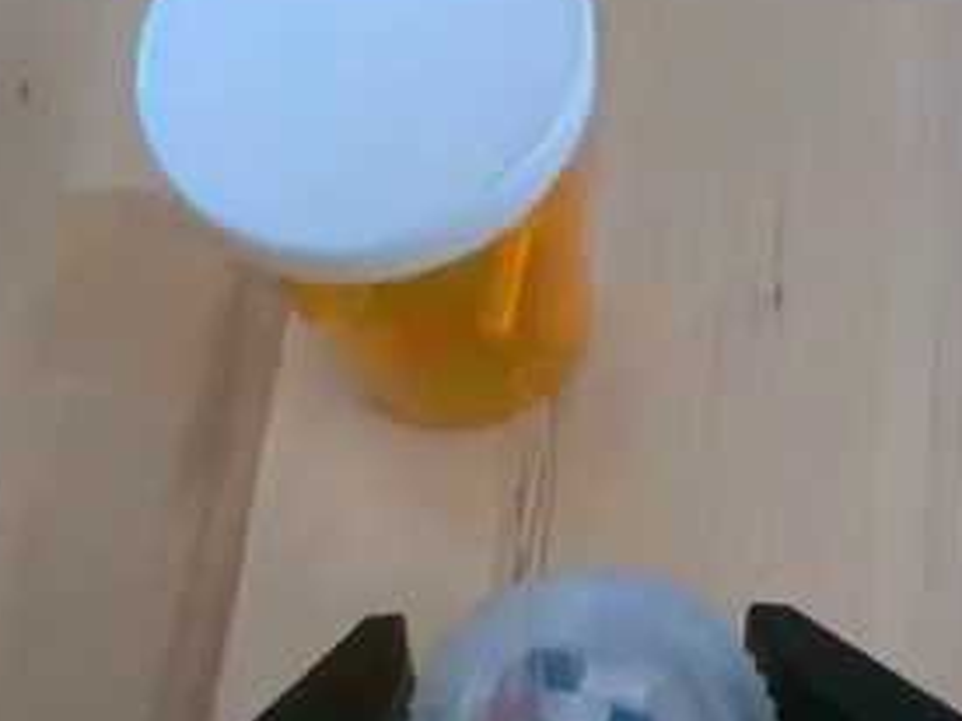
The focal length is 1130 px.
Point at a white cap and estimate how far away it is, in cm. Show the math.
Location: (365, 43)
Endpoints: (138, 64), (592, 64)
Size in the image = 592 - 138 = 454 px
Real size ≈ 4.4 cm
Depth = focal length * real size / size in the image = 1130 * 4.4 / 454 = 11.0 cm
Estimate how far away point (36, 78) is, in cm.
19.3
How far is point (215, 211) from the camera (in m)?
0.105
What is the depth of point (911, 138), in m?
0.166
